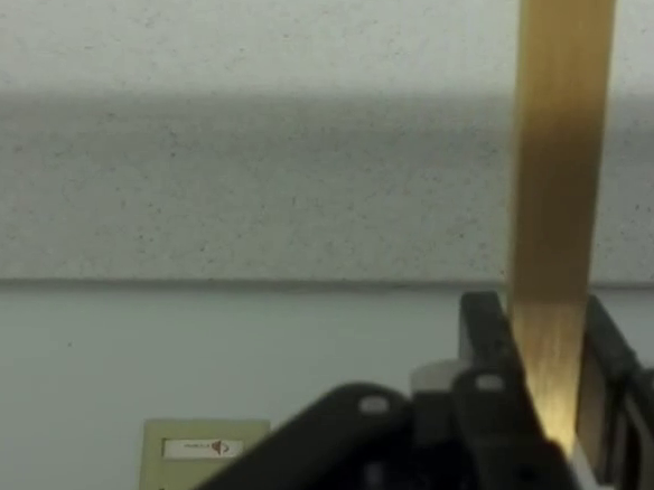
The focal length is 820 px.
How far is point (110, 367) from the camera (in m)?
0.49
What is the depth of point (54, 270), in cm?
49.5
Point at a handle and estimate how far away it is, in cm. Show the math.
Pixel: (568, 39)
Opposite edges: (514, 142), (602, 147)
Size in the image = sqrt((602 - 514)^2 + (147 - 142)^2) = 88 px
Physical size ≈ 1.4 cm
Depth = focal length * physical size / size in the image = 820 * 1.4 / 88 = 13.0 cm
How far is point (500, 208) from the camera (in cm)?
49.3
